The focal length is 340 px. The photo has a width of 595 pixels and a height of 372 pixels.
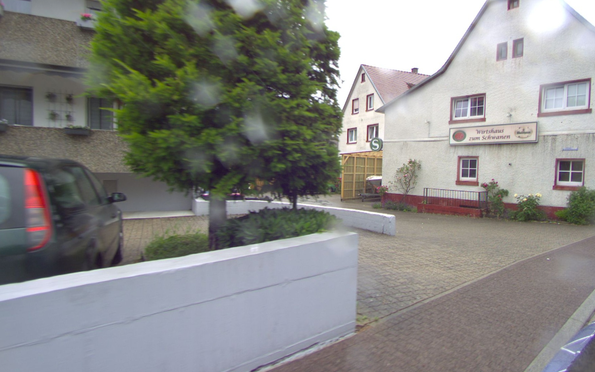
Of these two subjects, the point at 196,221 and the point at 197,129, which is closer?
the point at 197,129

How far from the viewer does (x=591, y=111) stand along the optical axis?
1232 centimetres

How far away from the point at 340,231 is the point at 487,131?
10.4 m

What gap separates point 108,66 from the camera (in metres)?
2.96

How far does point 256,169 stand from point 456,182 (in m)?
15.2

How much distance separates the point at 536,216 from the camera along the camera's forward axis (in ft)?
43.3

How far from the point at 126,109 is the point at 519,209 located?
15355mm

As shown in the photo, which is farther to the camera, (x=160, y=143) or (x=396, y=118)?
(x=396, y=118)

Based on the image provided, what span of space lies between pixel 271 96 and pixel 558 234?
9.90 m

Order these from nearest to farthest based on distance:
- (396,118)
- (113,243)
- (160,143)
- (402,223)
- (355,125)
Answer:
(160,143)
(113,243)
(402,223)
(396,118)
(355,125)

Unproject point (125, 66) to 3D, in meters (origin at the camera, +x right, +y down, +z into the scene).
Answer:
(-1.34, -0.90, 2.63)

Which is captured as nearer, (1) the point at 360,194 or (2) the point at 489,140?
(2) the point at 489,140

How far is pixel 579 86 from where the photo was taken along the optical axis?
12.6m

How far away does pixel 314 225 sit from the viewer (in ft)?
28.9

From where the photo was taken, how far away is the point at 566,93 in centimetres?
1299

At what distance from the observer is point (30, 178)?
221 cm

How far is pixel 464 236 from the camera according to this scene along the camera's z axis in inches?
343

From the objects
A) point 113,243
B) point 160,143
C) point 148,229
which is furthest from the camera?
point 148,229

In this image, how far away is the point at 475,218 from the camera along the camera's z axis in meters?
13.7

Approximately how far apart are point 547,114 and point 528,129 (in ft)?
2.63

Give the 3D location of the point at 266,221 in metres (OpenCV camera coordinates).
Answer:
(-0.88, 0.95, 9.54)

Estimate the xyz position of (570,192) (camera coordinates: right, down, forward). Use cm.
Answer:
(1040, 25, 1281)

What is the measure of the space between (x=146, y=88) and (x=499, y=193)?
51.2 ft
